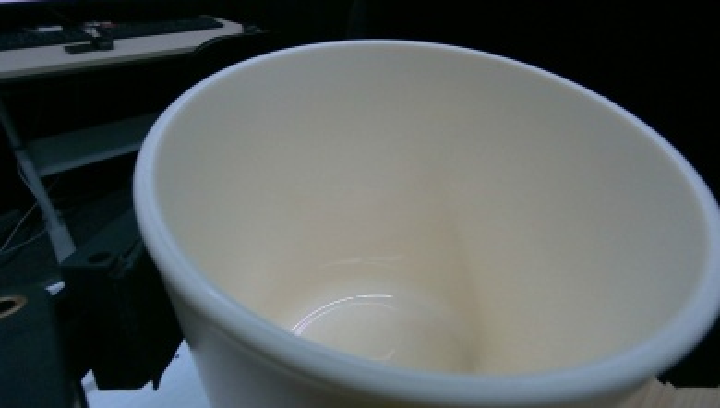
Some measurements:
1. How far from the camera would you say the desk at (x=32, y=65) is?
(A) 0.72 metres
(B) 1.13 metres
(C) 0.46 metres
(B) 1.13 metres
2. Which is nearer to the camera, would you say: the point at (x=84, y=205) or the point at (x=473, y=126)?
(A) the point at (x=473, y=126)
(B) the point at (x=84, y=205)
(A) the point at (x=473, y=126)
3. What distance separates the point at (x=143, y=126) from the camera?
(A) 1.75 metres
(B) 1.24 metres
(A) 1.75 metres
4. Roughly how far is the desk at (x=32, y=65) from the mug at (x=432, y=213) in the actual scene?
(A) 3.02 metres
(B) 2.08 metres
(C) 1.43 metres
(C) 1.43 metres
